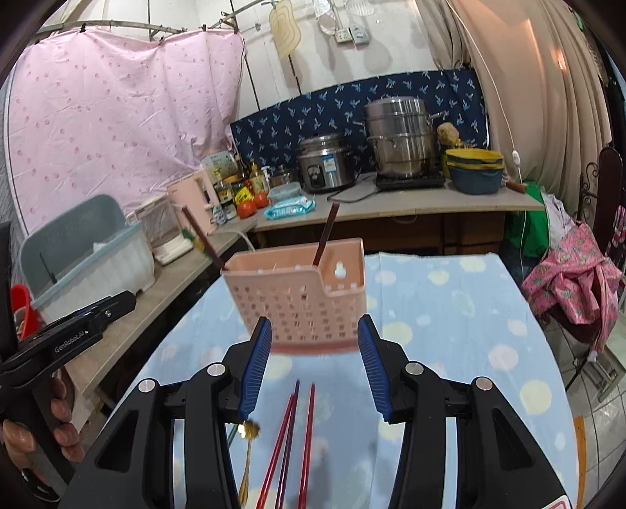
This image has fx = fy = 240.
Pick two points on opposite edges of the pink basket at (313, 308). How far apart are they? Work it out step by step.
Actual size: about 15.7 cm
Edges: (290, 246), (303, 352)
Apparent size = sqrt((303 - 290)^2 + (352 - 246)^2) = 107 px
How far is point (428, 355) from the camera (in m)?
0.29
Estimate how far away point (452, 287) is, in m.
0.40
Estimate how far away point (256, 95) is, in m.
1.23
